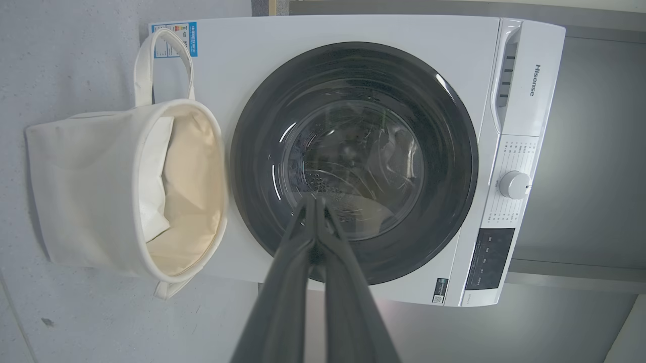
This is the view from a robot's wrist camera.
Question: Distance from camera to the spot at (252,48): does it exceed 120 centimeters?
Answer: Nope.

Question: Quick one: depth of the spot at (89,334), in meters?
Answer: Approximately 0.460 meters.

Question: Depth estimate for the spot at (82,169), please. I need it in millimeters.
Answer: Approximately 334 millimeters.

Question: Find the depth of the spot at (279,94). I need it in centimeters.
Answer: Approximately 47.9 centimeters.

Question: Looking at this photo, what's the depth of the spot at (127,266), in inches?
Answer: Approximately 13.6 inches.

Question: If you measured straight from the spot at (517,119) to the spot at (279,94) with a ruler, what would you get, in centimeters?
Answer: Approximately 45.0 centimeters.

